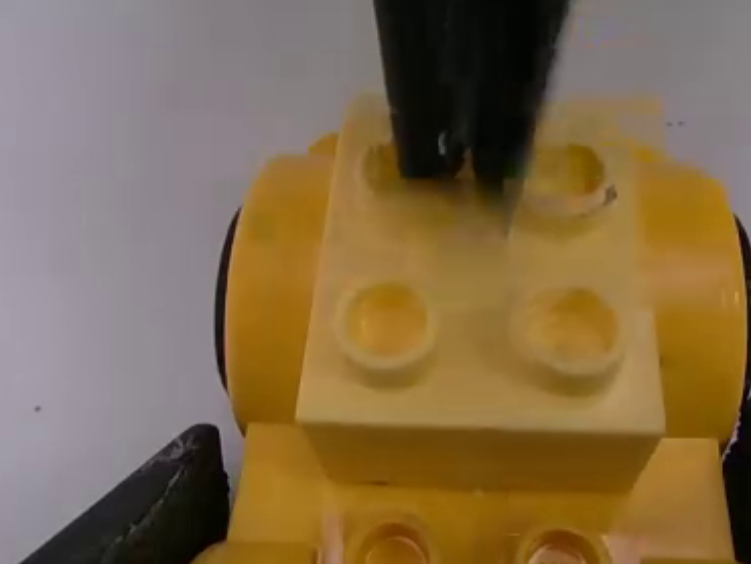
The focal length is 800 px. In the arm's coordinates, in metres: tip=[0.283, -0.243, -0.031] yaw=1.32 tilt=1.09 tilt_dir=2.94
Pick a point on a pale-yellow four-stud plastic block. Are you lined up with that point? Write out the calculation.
Pale-yellow four-stud plastic block: pixel (480, 390)
Spot straight below the gripper: (459, 473)
Gap right in the image ≈ 0.005 m
Gap up in the image ≈ -0.002 m
Image right, in the arm's axes = (cos(yaw), sin(yaw)) = (cos(1.32), sin(1.32)) = (0.248, 0.969)
Image up, in the arm's axes = (-sin(yaw), cos(yaw)) = (-0.969, 0.248)
Move = gap right * image right + gap up * image up = 0.005 * (0.248, 0.969) + (-0.002) * (-0.969, 0.248) = (0.003, 0.004) m
Goal = tip + move = (0.283, -0.243) + (0.003, 0.004) = (0.286, -0.239) m
Length of the move = sqrt(0.003^2 + 0.004^2) = 0.005 m
Lined up (within 0.02 m)? 0.005 < 0.02, so yes
